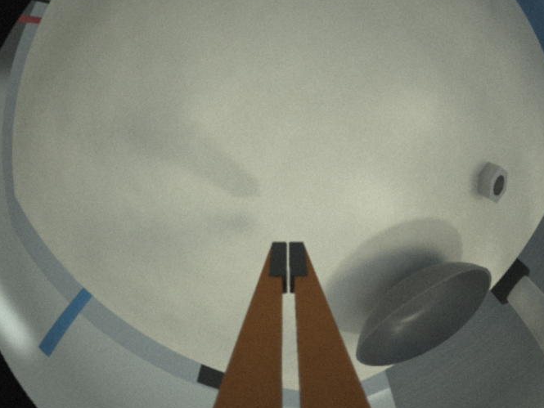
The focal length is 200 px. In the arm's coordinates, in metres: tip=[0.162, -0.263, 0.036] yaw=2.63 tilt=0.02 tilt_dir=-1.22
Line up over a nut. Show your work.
Nut: at (488, 181)
Going straight down, the gripper lands at: (288, 214)
Offset right in the picture ~ 0.174 m
Offset up in the picture ~ 0.035 m
Picture right, in the arm's axes = (cos(yaw), sin(yaw)) = (cos(2.63), sin(2.63)) = (-0.872, 0.490)
Picture up, in the arm's axes = (-sin(yaw), cos(yaw)) = (-0.490, -0.872)
Move = offset right * picture right + offset up * picture up = 0.174 * (-0.872, 0.490) + 0.035 * (-0.490, -0.872) = (-0.169, 0.055) m
New position = tip + move = (0.162, -0.263) + (-0.169, 0.055) = (-0.007, -0.208) m
Length of the move = sqrt((-0.169)**2 + 0.055**2) = 0.178 m
Already lined up (within 0.02 m)? 0.178 >= 0.02, so no
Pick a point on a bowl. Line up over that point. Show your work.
Bowl: at (422, 313)
Going straight down, the gripper lands at: (288, 214)
Offset right in the picture ~ 0.165 m
Offset up in the picture ~ -0.138 m
Picture right, in the arm's axes = (cos(yaw), sin(yaw)) = (cos(2.63), sin(2.63)) = (-0.872, 0.490)
Picture up, in the arm's axes = (-sin(yaw), cos(yaw)) = (-0.490, -0.872)
Move = offset right * picture right + offset up * picture up = 0.165 * (-0.872, 0.490) + (-0.138) * (-0.490, -0.872) = (-0.076, 0.201) m
New position = tip + move = (0.162, -0.263) + (-0.076, 0.201) = (0.086, -0.062) m
Length of the move = sqrt((-0.076)**2 + 0.201**2) = 0.215 m
Already lined up (within 0.02 m)? 0.215 >= 0.02, so no
